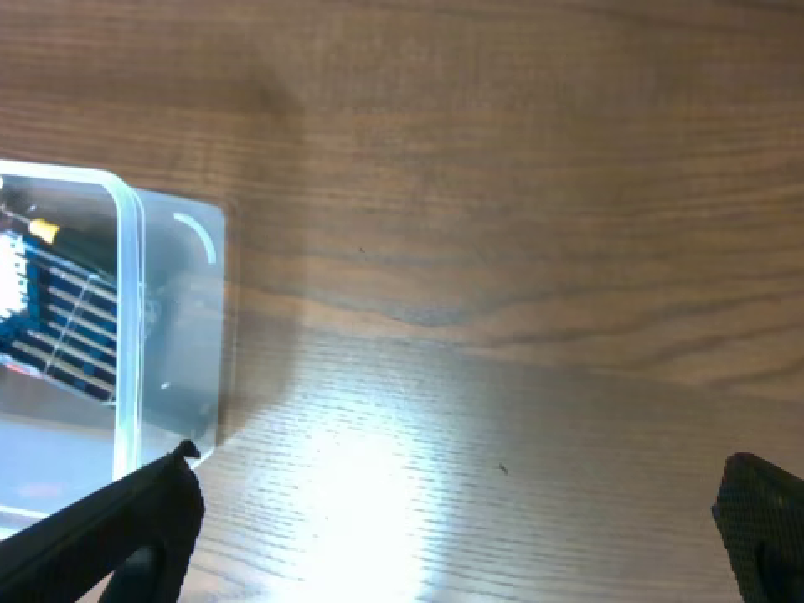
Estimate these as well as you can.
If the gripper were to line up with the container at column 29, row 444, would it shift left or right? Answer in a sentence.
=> Aligning the TCP with the container at column 29, row 444 requires a shift to the left.
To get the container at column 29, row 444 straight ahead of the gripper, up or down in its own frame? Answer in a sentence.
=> To aim directly at the container at column 29, row 444, the end effector must shift, in its own frame, down.
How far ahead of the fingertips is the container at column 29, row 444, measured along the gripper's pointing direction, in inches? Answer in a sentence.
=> Moving straight along its axis, the tool tip reaches the level of the container at column 29, row 444 after 8.9 in.
